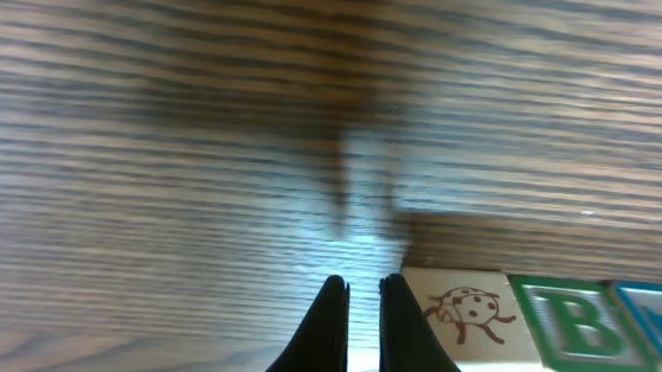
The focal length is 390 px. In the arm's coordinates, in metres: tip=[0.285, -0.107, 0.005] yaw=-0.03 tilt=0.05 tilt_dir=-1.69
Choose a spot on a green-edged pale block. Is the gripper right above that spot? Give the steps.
Green-edged pale block: at (587, 340)
Where the gripper would land: (356, 252)
Offset right in the image: about 0.058 m
Offset up in the image: about -0.011 m
Image right, in the arm's axes = (cos(yaw), sin(yaw)) = (cos(-0.03), sin(-0.03)) = (1.000, -0.030)
Image up, in the arm's axes = (-sin(yaw), cos(yaw)) = (0.030, 1.000)
Move = offset right * image right + offset up * image up = 0.058 * (1.000, -0.030) + (-0.011) * (0.030, 1.000) = (0.058, -0.013) m
New position = tip + move = (0.285, -0.107) + (0.058, -0.013) = (0.343, -0.120) m
Length of the move = sqrt(0.058^2 + (-0.013)^2) = 0.059 m
Lined up (within 0.02 m)? 0.059 >= 0.02, so no
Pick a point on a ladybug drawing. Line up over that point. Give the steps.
Ladybug drawing: at (467, 307)
Where the gripper would land: (356, 252)
Offset right in the image: about 0.028 m
Offset up in the image: about -0.006 m
Image right, in the arm's axes = (cos(yaw), sin(yaw)) = (cos(-0.03), sin(-0.03)) = (1.000, -0.030)
Image up, in the arm's axes = (-sin(yaw), cos(yaw)) = (0.030, 1.000)
Move = offset right * image right + offset up * image up = 0.028 * (1.000, -0.030) + (-0.006) * (0.030, 1.000) = (0.028, -0.007) m
New position = tip + move = (0.285, -0.107) + (0.028, -0.007) = (0.313, -0.114) m
Length of the move = sqrt(0.028^2 + (-0.007)^2) = 0.029 m
Lined up before the move (within 0.02 m)? 0.029 >= 0.02, so no
